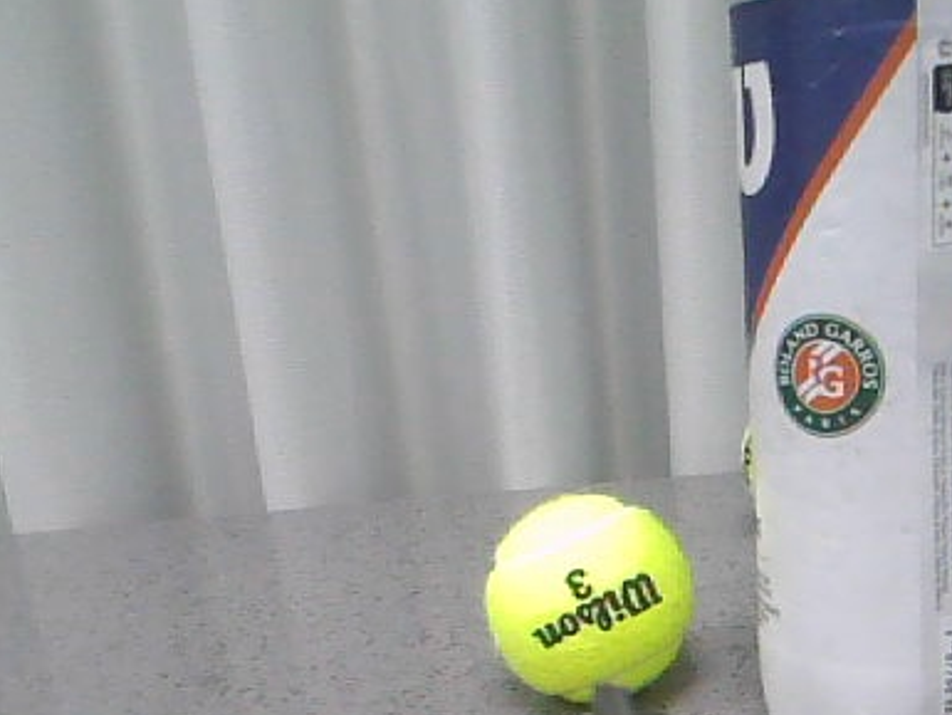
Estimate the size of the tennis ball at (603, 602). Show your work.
True size ≈ 6.4 cm
Edge pixels: (493, 566), (685, 630)
Size in the image = √((685 − 493)² + (630 − 566)²) = 202 px
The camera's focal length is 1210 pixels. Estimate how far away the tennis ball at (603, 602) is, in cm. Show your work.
Distance = focal length × true size / size in the image = 1210 × 6.4 / 202 = 38.3 cm
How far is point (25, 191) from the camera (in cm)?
63.2
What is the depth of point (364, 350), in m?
0.67
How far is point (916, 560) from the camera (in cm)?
30.1
